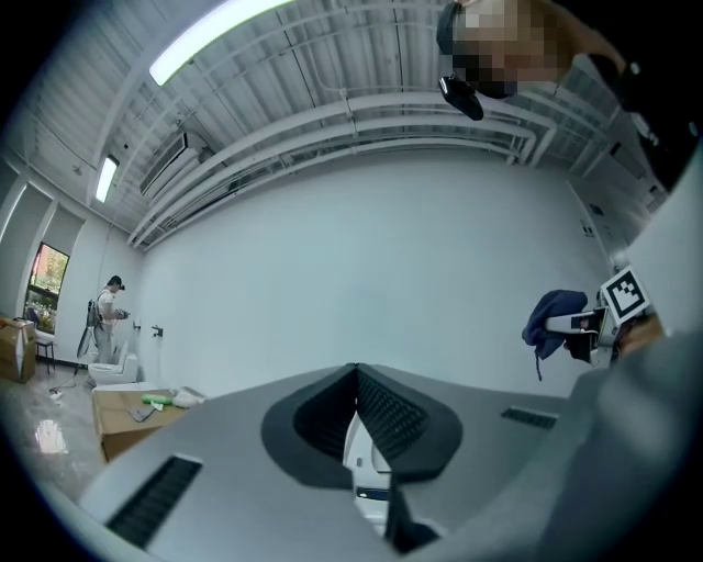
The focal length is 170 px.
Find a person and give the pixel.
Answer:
[107, 319]

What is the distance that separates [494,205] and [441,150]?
69.3cm

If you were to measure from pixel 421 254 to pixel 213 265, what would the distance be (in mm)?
1625

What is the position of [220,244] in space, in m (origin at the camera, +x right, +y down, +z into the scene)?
(-1.204, -0.361, 1.274)

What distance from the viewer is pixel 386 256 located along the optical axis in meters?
0.903

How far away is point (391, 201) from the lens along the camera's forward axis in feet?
3.339

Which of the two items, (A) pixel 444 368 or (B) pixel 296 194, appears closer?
(A) pixel 444 368

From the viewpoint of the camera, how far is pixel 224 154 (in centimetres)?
93.4

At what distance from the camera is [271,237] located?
1.135m

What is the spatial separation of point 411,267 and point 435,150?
3.798 ft

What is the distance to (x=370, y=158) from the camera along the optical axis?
3.948 ft

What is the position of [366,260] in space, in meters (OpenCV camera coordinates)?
(0.082, -0.127, 0.919)

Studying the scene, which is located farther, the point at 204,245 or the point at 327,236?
the point at 204,245

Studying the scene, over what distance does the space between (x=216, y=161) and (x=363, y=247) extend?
56.87 inches

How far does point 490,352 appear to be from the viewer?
2.081 feet

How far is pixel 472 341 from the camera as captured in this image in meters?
0.672

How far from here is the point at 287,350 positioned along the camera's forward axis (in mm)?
847

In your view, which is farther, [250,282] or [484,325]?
[250,282]
